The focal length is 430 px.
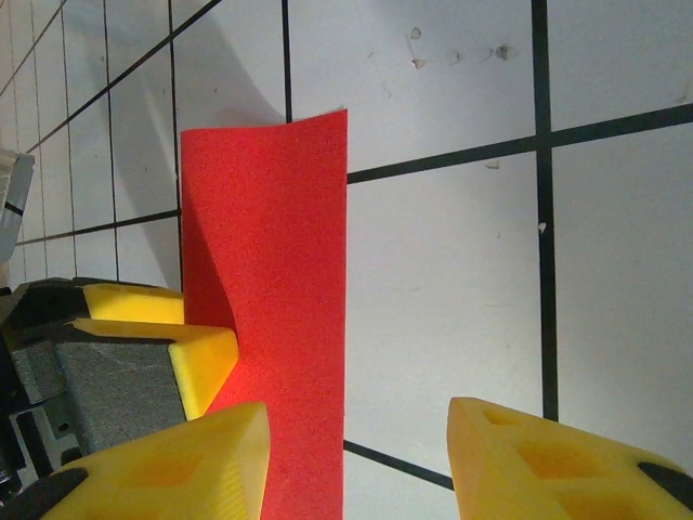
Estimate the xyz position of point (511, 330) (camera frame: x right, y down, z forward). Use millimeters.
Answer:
(46, 18, 118)

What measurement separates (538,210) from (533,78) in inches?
1.36

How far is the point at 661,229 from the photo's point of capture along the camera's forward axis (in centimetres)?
9.4

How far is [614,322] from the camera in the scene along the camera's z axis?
10.1 centimetres

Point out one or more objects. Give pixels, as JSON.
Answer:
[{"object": "curl", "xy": [283, 271]}]

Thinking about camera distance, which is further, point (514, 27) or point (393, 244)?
point (393, 244)

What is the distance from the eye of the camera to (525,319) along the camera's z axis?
115mm

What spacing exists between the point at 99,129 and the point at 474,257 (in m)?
0.32

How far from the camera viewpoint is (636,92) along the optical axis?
9.6 centimetres

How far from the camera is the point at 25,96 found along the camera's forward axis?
18.83 inches

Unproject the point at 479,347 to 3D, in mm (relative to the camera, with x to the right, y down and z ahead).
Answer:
(39, 24, 125)

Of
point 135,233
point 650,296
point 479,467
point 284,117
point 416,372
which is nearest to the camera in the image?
point 479,467

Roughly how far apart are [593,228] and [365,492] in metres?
0.12

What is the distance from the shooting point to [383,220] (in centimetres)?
14.6

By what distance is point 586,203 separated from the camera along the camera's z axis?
0.10 metres

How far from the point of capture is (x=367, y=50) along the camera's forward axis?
0.15 m

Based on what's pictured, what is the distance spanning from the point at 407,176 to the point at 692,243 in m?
0.08

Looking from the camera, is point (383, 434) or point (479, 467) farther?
point (383, 434)
